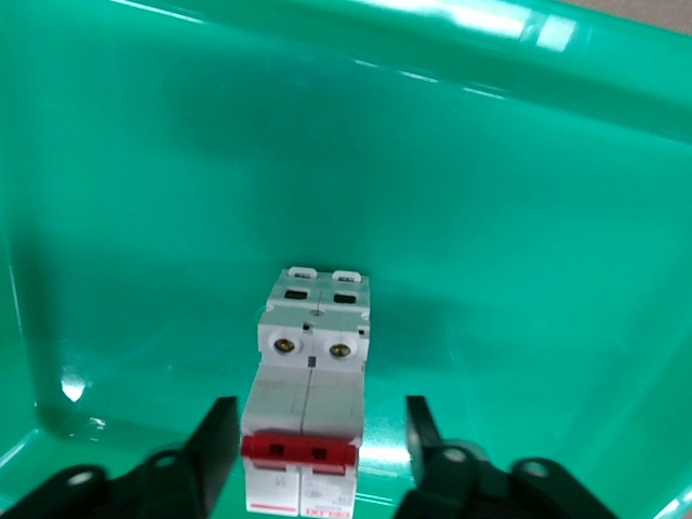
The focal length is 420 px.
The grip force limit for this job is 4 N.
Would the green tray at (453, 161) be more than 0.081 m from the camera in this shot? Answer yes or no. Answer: Yes.
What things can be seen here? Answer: White circuit breaker, green tray, black gripper jaws
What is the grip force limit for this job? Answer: The grip force limit is 4 N.
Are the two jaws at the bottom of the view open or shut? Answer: The jaws are open, with a gap between them.
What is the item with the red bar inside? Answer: It is inside a green plastic tray.
